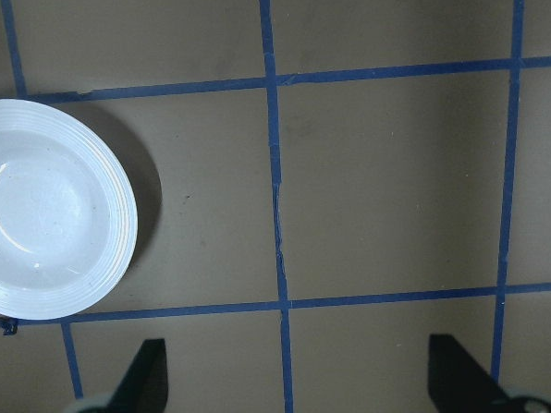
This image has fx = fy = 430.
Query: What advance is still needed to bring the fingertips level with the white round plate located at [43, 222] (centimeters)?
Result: 28 centimeters
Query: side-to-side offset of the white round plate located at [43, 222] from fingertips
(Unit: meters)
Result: 0.24 meters to the left
